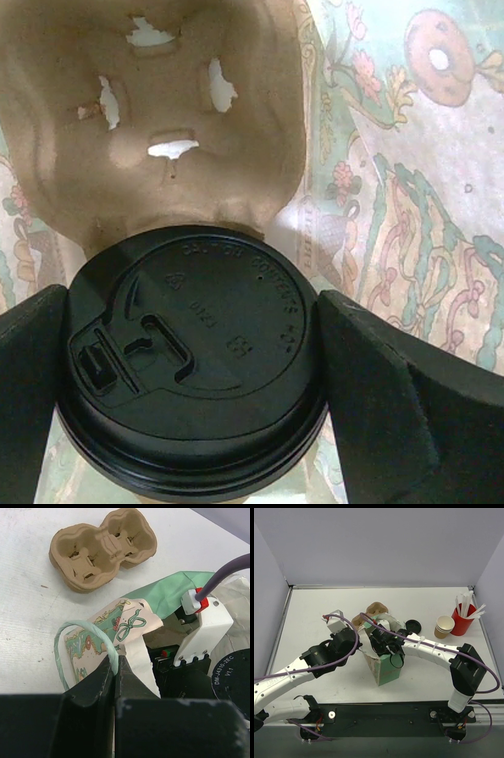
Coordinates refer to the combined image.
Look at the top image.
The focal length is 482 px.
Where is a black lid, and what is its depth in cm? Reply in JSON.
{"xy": [181, 327], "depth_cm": 14.3}
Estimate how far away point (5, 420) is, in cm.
9.5
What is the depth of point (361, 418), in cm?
10.5
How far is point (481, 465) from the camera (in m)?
0.061
